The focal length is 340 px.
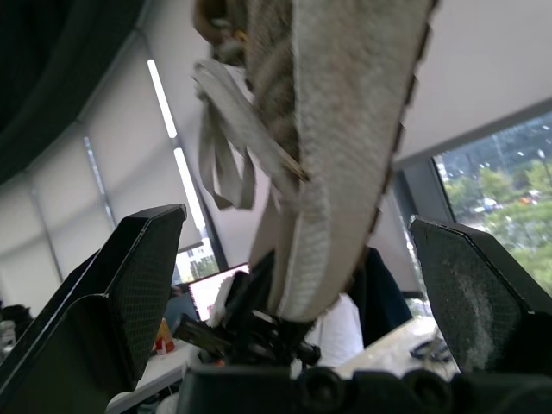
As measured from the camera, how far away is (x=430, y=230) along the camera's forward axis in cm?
9.5

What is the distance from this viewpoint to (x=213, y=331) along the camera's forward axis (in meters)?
0.21

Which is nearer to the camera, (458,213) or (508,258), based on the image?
(508,258)

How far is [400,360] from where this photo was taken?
670mm

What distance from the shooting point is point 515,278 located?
67 millimetres

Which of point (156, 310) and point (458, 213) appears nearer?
point (156, 310)

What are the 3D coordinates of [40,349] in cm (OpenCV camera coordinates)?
(-3.8, 2.3, 5.4)

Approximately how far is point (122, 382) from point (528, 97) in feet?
3.17

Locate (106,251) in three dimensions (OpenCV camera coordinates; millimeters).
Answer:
(-36, 10, 72)

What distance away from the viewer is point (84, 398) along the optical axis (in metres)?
0.06

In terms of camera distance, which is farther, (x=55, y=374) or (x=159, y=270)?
(x=159, y=270)

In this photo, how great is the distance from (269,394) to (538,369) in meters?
0.05

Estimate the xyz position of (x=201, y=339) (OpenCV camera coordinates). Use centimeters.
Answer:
(-4.6, 8.2, 20.8)

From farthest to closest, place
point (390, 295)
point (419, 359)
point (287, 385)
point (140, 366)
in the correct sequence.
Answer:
point (390, 295) → point (419, 359) → point (140, 366) → point (287, 385)

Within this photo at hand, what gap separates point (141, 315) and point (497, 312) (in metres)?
0.07

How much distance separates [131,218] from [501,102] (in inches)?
37.20

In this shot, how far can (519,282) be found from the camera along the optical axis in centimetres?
6.6

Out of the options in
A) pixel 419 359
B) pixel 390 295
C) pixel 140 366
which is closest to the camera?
pixel 140 366

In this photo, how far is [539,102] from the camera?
75.3 centimetres

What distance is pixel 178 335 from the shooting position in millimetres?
216

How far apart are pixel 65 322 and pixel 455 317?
0.272 ft

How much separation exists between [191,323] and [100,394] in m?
0.16

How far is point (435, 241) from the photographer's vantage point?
0.302ft
